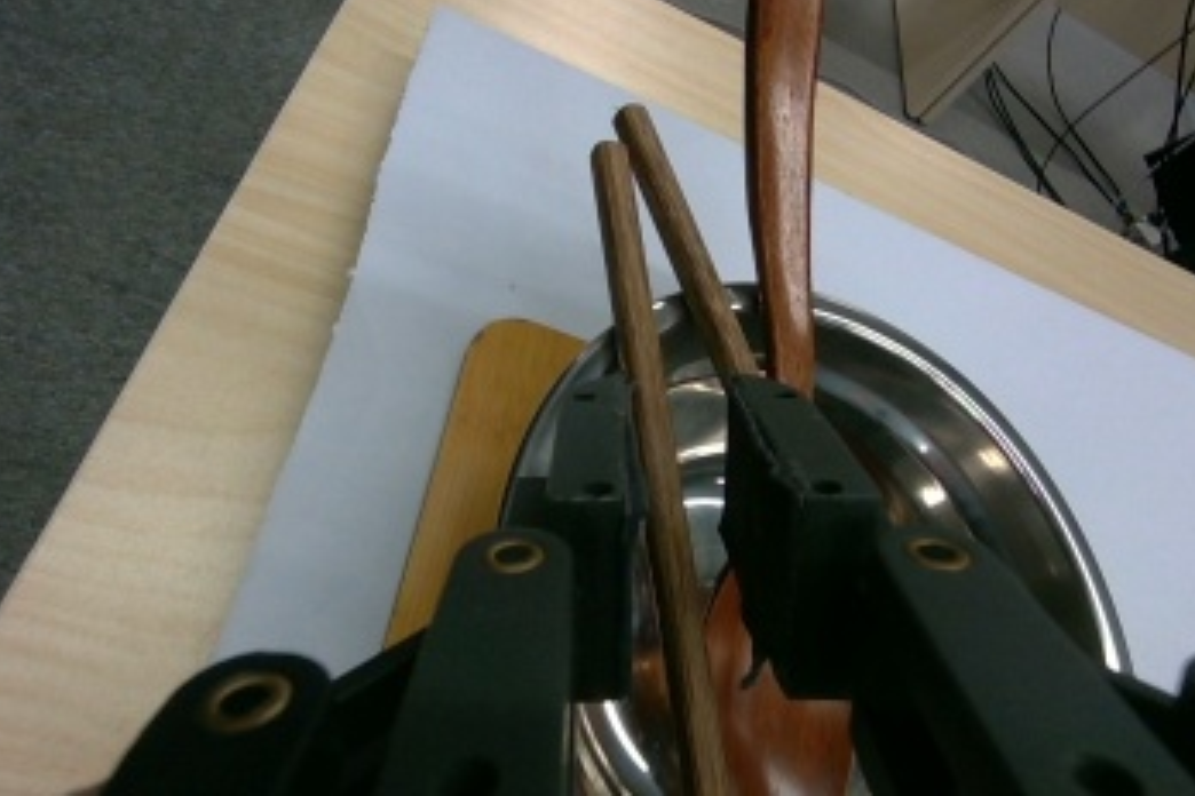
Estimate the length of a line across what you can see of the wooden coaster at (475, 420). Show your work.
Physical size: about 7.9 cm
Edges: (385, 631), (536, 323)
Size in the image = sqrt((536 - 385)^2 + (631 - 323)^2) = 343 px
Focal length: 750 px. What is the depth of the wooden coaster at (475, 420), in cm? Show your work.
Depth = focal length * physical size / size in the image = 750 * 7.9 / 343 = 17.3 cm
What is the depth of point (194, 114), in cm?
92.0
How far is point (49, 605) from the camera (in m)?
0.143
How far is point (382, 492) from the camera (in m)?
0.159
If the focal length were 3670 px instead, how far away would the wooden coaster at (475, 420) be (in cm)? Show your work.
Depth = focal length * physical size / size in the image = 3670 * 7.9 / 343 = 84.5 cm
